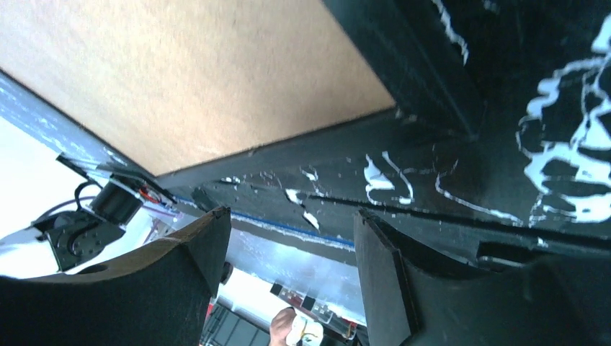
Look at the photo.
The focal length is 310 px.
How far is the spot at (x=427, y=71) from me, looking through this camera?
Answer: 8.1 cm.
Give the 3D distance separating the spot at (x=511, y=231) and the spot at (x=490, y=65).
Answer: 9.2 cm.
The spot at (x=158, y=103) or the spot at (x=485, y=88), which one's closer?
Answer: The spot at (x=485, y=88).
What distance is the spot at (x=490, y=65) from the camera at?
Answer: 8.3 cm.
